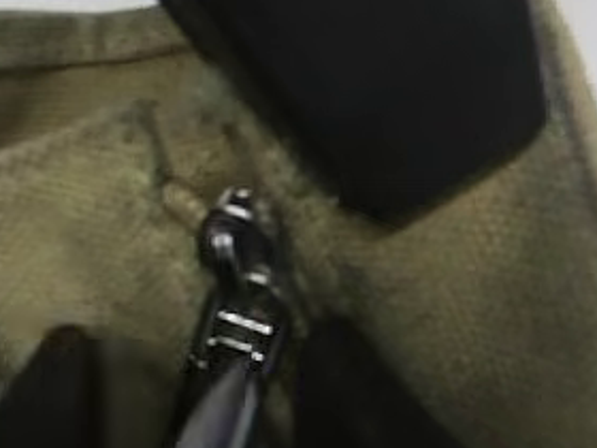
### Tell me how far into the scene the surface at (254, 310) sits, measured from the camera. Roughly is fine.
~12 cm.

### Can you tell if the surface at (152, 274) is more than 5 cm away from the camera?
Yep.

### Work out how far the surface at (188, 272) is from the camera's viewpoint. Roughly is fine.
~12 cm.

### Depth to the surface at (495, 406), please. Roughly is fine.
~12 cm.

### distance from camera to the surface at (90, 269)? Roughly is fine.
~12 cm.

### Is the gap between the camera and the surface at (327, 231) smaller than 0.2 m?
Yep.

